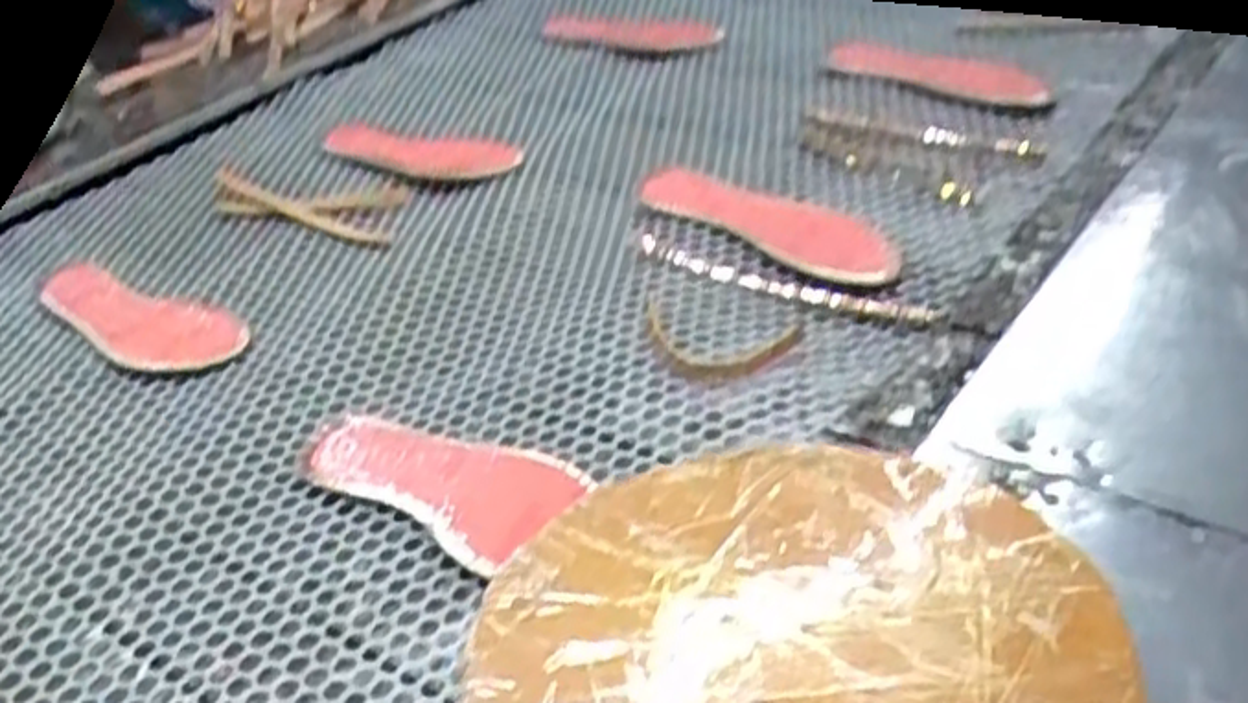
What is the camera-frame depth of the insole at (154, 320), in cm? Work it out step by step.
Edges: (40, 290), (236, 357)
Actual span across the view ≈ 15.8 cm
Span in pixels = √((236 - 40)² + (357 - 290)²) = 207 px
Focal length ≈ 1130 px
Depth = focal length · actual span / span in pixels = 1130 · 15.8 / 207 = 86.3 cm
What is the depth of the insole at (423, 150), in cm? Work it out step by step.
Edges: (323, 143), (518, 166)
Actual span across the view ≈ 18.3 cm
Span in pixels = √((518 - 323)² + (166 - 143)²) = 196 px
Depth = focal length · actual span / span in pixels = 1130 · 18.3 / 196 = 105.5 cm
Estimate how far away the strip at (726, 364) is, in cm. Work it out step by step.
Edges: (645, 314), (801, 339)
Actual span across the view ≈ 10.1 cm
Span in pixels = √((801 - 645)² + (339 - 314)²) = 158 px
Depth = focal length · actual span / span in pixels = 1130 · 10.1 / 158 = 72.2 cm
